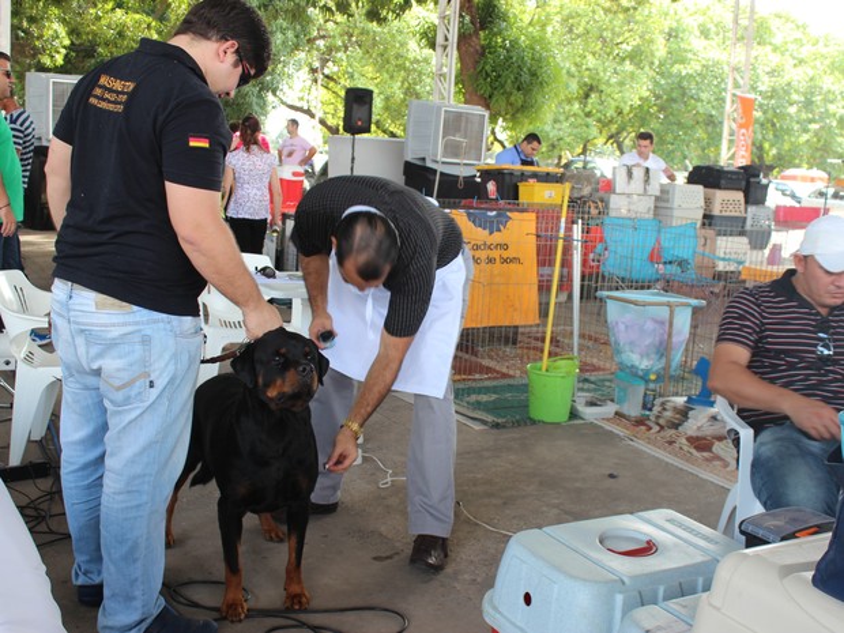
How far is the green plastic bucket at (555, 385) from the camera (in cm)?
525.8
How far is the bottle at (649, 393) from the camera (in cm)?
554.7
